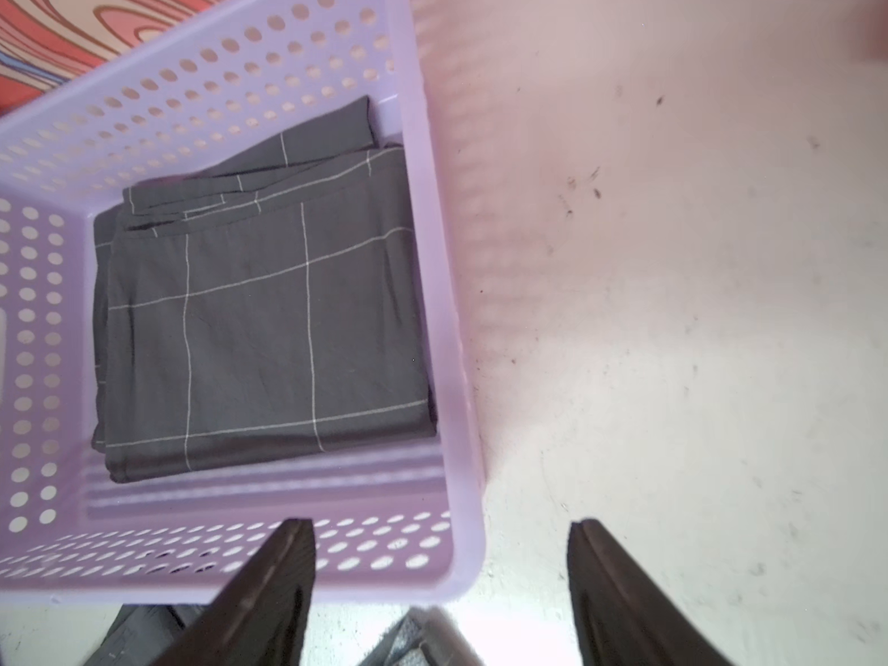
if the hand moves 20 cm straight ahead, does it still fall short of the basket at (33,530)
Nope
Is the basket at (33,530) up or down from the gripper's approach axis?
Down
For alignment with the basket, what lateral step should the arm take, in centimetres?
Left: 28.6 cm
